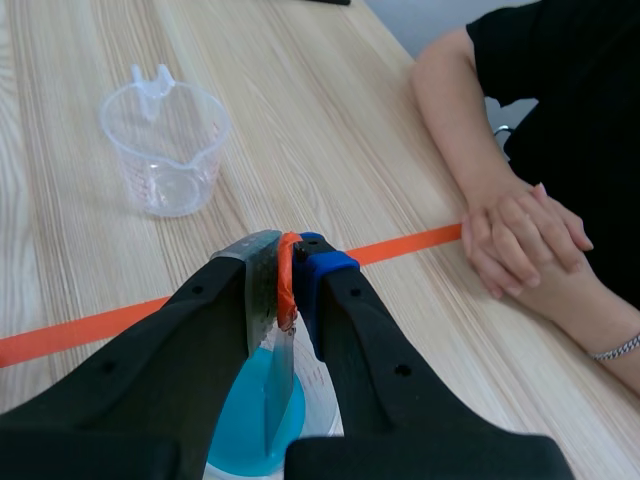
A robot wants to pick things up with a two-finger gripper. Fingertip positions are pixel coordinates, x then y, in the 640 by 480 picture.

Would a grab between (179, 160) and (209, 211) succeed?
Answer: Yes

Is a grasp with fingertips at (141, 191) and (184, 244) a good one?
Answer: No

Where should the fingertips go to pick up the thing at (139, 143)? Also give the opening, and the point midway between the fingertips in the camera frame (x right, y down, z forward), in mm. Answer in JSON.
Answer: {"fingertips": [[184, 161], [228, 192]], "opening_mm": 45, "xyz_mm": [-96, -49, 312]}

